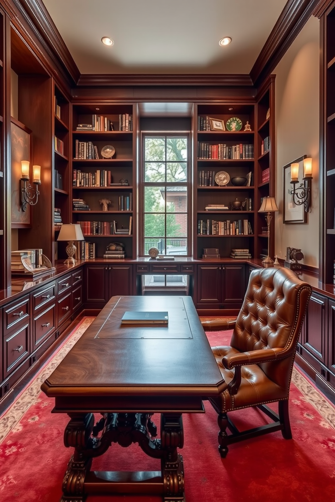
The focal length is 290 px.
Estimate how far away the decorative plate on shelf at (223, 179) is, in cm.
472.3
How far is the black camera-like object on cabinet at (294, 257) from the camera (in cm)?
309.8
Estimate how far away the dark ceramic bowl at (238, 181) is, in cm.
458.2
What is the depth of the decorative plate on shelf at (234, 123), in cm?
467.2
